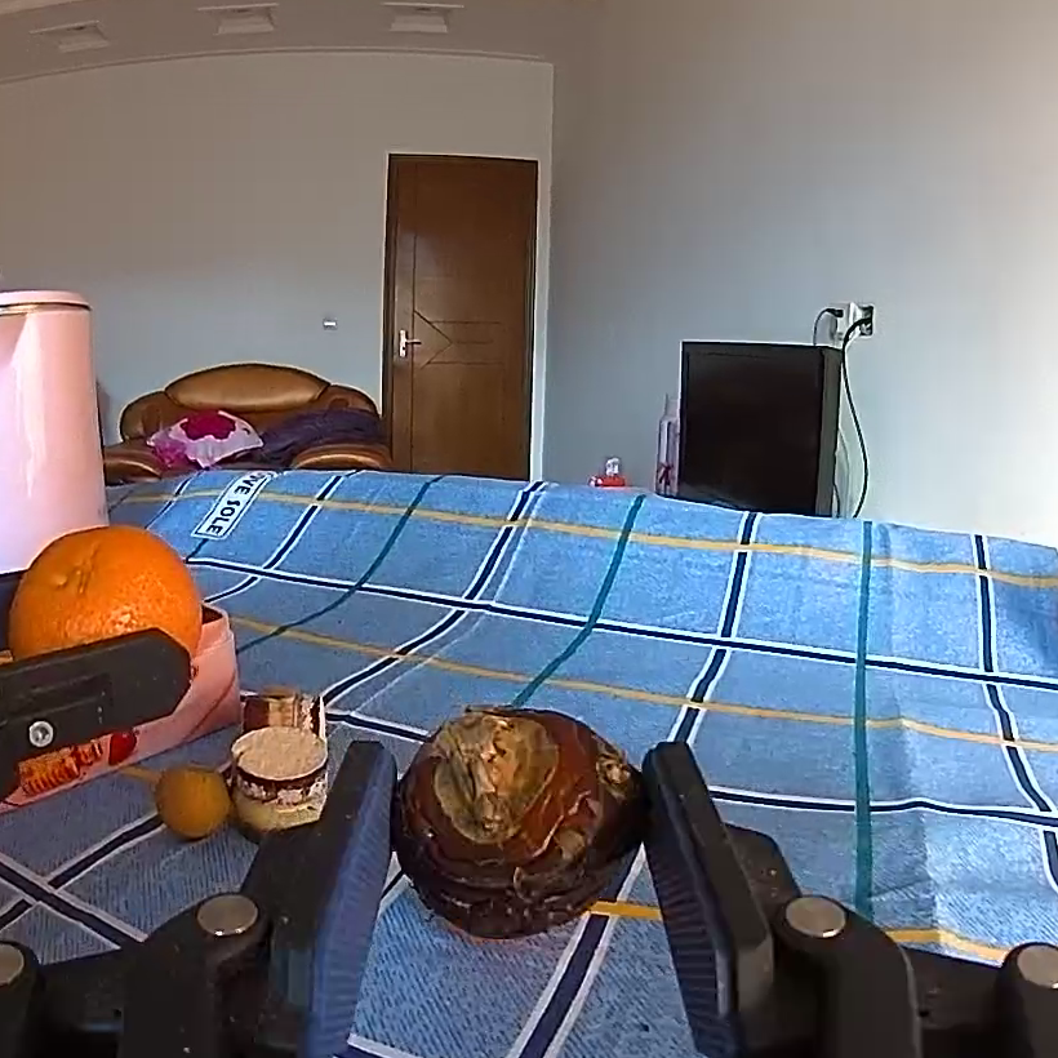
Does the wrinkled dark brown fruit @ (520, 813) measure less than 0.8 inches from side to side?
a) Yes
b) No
b
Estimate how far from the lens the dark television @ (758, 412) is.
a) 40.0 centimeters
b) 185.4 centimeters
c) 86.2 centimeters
b
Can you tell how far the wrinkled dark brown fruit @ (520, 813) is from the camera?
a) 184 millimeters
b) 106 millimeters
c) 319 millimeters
b
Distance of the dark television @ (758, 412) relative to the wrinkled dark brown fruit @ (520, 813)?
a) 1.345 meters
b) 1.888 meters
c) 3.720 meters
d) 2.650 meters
b
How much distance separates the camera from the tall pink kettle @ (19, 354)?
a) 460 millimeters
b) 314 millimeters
a
